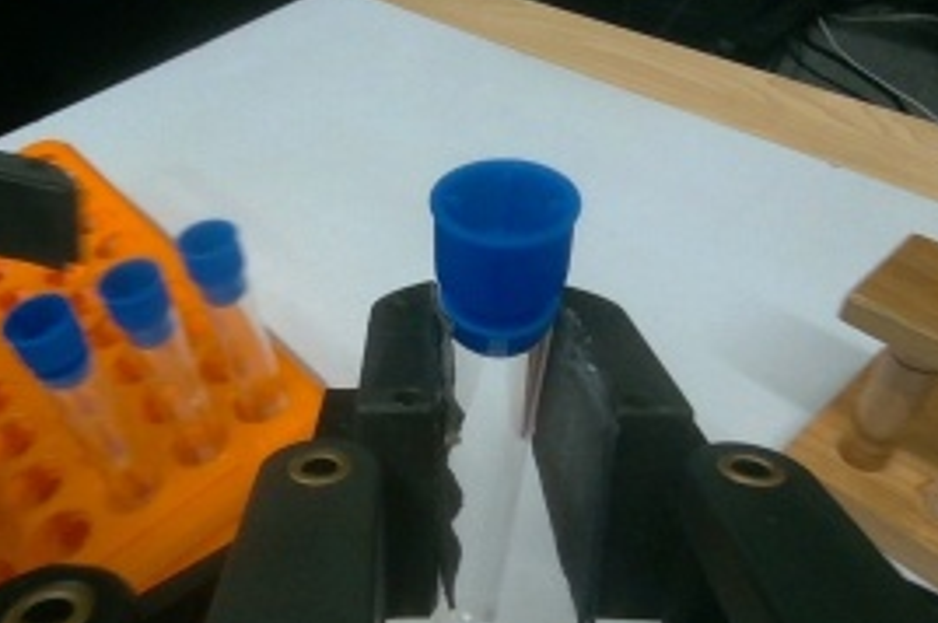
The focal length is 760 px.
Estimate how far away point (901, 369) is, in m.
0.203
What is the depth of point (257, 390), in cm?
22.9
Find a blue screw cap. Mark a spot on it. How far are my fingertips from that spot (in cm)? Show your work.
Where the fingertips would meet: at (475, 354), depth ≈ 11.2 cm
Blue screw cap: at (134, 295), depth ≈ 18.2 cm
Ahead = object depth − fingertip depth = 18.2 − 11.2 = 7.0 cm
Right of the fingertips ≈ -7.6 cm
Down from the fingertips ≈ -1.0 cm
Distance = √(ahead² + right² + down²) = √(7.0² + (-7.6)² + (-1.0)²) = 10.4 cm
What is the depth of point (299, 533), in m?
0.061
